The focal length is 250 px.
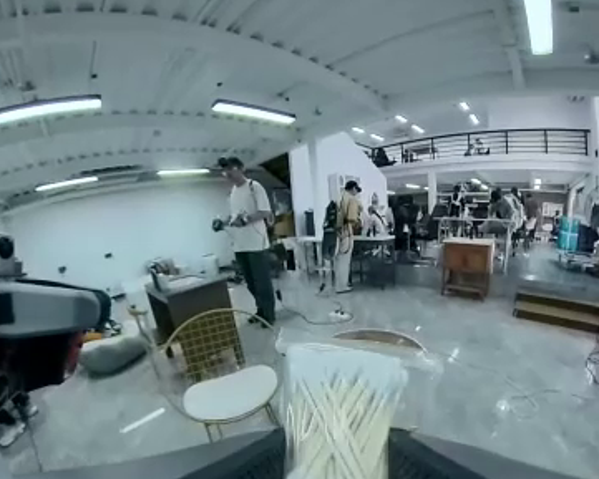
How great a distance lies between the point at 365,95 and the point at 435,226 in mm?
2175

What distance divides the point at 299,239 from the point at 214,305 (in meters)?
3.051

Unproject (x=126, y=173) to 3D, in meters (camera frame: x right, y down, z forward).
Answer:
(-3.533, -1.494, 4.865)

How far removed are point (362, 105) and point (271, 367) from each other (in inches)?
153.81

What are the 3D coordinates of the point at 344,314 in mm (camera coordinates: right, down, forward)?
(509, 853, 2749)

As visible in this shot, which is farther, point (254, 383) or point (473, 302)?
point (473, 302)

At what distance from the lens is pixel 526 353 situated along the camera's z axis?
54.23 inches

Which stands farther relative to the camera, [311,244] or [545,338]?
[311,244]

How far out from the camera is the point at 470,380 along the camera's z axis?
4.137 ft

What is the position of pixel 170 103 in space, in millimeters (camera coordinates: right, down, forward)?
(-1718, -1849, 3165)

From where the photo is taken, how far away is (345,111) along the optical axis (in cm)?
406.1

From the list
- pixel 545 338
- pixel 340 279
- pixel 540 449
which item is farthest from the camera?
pixel 340 279

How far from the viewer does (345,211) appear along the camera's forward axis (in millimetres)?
3547

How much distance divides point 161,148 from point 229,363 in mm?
4424

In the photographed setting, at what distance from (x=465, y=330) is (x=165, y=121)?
4.653 metres

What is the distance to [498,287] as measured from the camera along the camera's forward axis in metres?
2.702

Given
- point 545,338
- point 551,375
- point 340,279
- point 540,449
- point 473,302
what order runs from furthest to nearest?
1. point 340,279
2. point 473,302
3. point 545,338
4. point 551,375
5. point 540,449

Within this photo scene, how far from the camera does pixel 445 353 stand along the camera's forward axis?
1651mm

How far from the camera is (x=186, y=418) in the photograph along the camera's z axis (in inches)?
51.99

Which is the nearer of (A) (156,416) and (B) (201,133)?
(A) (156,416)

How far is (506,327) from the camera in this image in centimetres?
187.4

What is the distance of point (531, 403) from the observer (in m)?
0.888

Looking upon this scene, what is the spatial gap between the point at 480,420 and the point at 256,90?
409.5 cm
